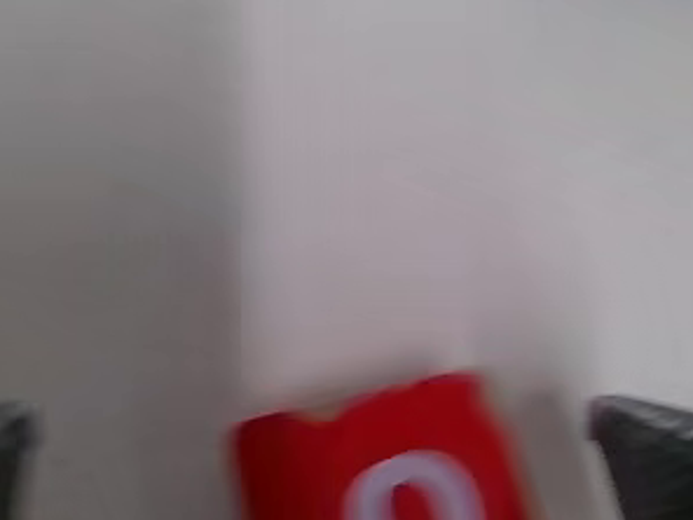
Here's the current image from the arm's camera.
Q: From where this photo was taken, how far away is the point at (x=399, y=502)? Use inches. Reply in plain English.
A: Around 4.1 inches.
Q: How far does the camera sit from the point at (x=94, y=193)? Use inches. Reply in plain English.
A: Depth: 4.9 inches.
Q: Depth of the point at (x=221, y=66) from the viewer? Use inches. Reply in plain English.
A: Roughly 5.2 inches.
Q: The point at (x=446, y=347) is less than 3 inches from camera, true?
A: No
